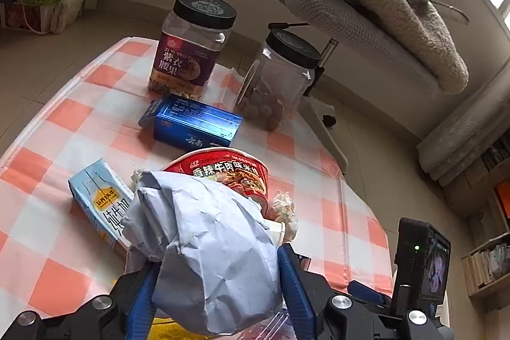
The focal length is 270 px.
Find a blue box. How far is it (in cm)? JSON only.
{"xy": [180, 122], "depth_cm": 34.5}
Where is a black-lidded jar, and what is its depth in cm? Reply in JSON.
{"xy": [197, 28], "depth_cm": 32.5}
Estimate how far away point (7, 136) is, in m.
0.555
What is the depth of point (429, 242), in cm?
15.4
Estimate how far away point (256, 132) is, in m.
0.454
